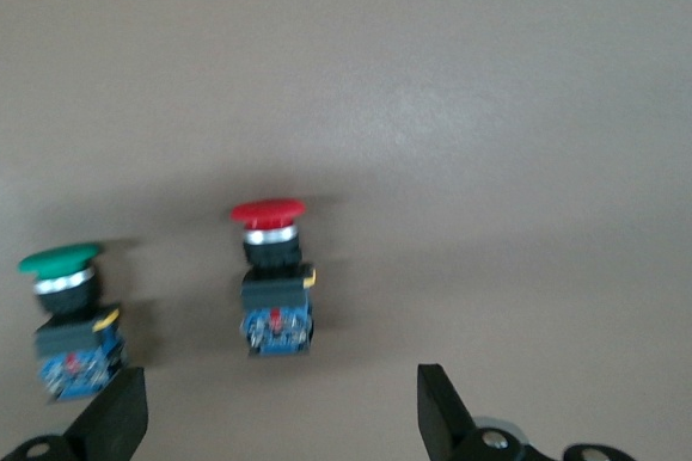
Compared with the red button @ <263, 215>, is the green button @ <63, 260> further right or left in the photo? Left
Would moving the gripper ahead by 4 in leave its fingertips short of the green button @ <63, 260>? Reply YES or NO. NO
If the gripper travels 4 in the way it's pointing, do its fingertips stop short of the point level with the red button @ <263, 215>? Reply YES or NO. NO
